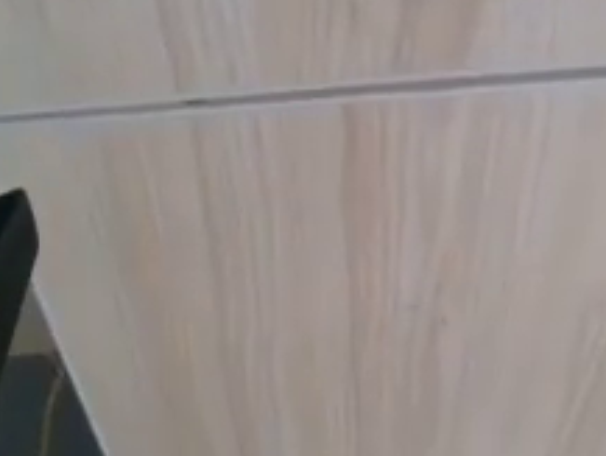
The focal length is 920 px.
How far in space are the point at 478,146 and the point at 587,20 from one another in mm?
78

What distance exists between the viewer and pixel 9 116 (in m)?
0.395

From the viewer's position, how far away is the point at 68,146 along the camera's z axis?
409 mm

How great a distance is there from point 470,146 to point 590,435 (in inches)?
13.25

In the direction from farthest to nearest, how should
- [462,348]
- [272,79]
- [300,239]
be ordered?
1. [462,348]
2. [300,239]
3. [272,79]

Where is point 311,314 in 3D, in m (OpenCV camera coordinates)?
(0.006, 0.049, 0.524)

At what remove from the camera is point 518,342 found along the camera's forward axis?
569mm

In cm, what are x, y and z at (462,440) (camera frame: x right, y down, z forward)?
(11.6, 15.3, 65.7)

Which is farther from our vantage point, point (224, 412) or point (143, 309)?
point (224, 412)

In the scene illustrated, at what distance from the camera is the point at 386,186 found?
45.0 centimetres

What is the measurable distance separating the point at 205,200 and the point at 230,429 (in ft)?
0.729

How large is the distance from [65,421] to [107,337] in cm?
80.8

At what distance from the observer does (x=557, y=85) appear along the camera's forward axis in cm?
41.4

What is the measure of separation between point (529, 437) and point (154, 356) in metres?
0.295

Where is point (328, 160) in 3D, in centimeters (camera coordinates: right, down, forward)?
(1.3, -3.1, 43.4)

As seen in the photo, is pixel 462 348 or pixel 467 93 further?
pixel 462 348

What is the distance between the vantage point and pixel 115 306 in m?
0.499

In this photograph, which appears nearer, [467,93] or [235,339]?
[467,93]

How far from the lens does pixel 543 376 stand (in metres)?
0.605

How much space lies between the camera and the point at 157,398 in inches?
22.64

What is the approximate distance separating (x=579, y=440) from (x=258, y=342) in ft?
0.944

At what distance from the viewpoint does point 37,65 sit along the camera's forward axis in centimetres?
37.6

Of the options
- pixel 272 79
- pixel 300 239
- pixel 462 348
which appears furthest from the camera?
pixel 462 348
